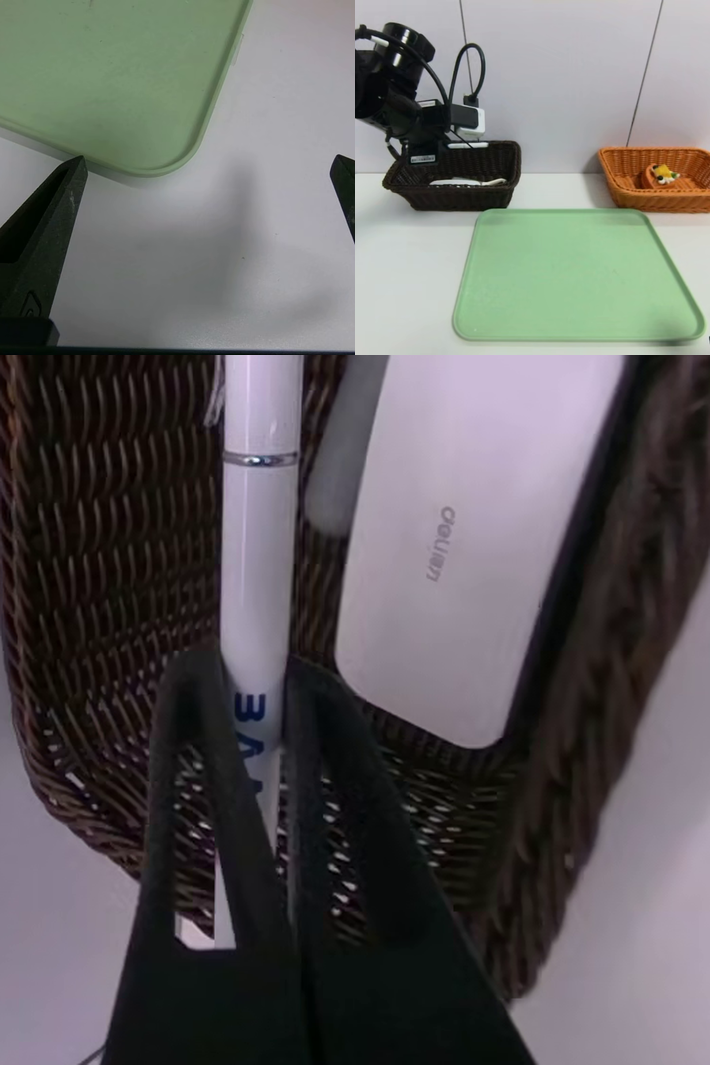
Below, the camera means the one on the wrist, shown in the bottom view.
farther target (the spot at <338, 551>, the peeler at <364, 406>): The spot at <338, 551>
distance from the flat white case at <477, 514> to the peeler at <364, 406>: 1.9 inches
nearer the camera, the spot at <527, 1031> or the spot at <462, 359>: The spot at <462, 359>
farther item, the flat white case at <477, 514> vs the spot at <629, 875>: The spot at <629, 875>
